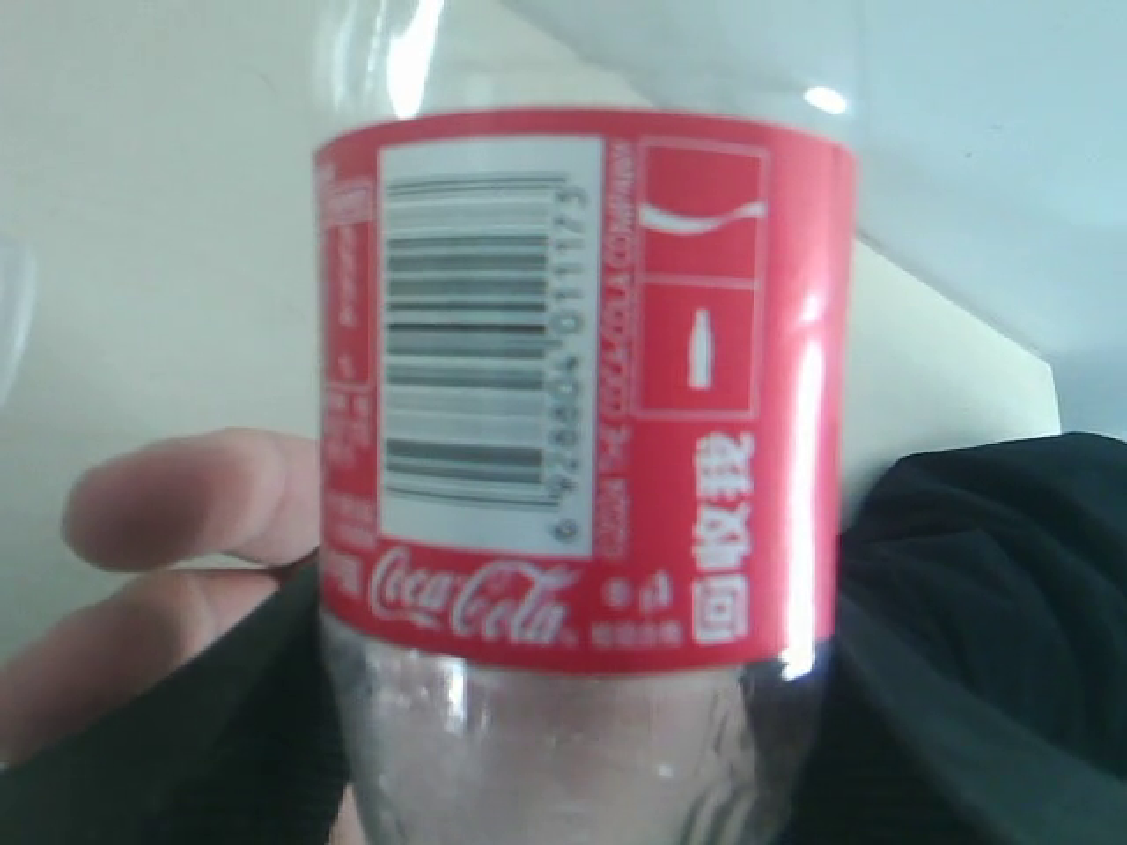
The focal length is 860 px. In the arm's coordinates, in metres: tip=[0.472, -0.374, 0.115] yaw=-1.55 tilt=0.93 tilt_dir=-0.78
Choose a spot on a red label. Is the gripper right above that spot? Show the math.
Red label: pixel (581, 388)
Where the gripper would land: (190, 603)
Error right in the image ≈ -0.038 m, ignoring height (the point only appears right of the landing spot because of the viewpoint)
Error up in the image ≈ 0.019 m
Image right, in the arm's axes = (cos(yaw), sin(yaw)) = (cos(-1.55), sin(-1.55)) = (0.021, -1.000)
Image up, in the arm's axes = (-sin(yaw), cos(yaw)) = (1.000, 0.021)
Move = error right × image right + error up × image up = -0.038 × (0.021, -1.000) + 0.019 × (1.000, 0.021) = (0.018, 0.038) m
Goal = tip + move = (0.472, -0.374) + (0.018, 0.038) = (0.490, -0.336) m
Distance to move = √(0.018² + 0.038²) = 0.042 m
Lined up (within 0.02 m)? 0.042 ≥ 0.02, so no
